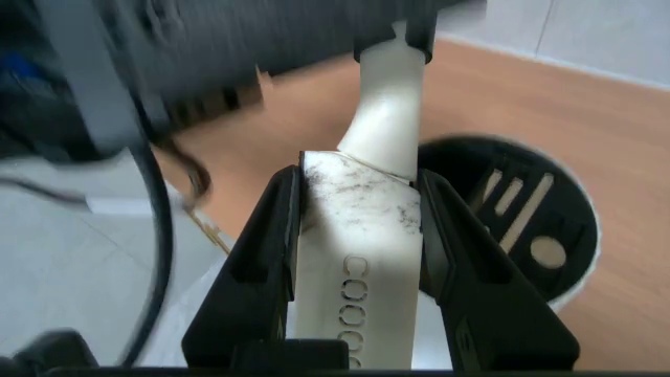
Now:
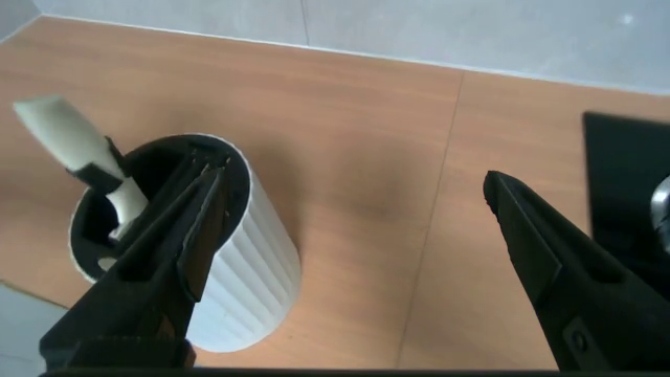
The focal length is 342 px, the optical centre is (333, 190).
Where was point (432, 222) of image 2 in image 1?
out of view
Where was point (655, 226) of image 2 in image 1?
out of view
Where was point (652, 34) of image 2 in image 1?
out of view
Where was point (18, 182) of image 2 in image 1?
[231, 142]
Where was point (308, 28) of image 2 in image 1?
[548, 35]
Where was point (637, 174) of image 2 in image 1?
out of view
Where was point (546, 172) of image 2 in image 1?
out of view
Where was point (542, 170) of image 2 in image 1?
out of view
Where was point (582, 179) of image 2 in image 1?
out of view
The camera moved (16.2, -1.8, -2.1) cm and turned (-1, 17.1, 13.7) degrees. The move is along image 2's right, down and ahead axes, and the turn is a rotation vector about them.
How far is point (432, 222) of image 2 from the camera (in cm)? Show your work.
Same point in image 1: out of view, so can't triangulate
Estimated depth ≈ 48.0 cm
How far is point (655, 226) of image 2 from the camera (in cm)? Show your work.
Same point in image 1: out of view, so can't triangulate
Estimated depth ≈ 44.1 cm
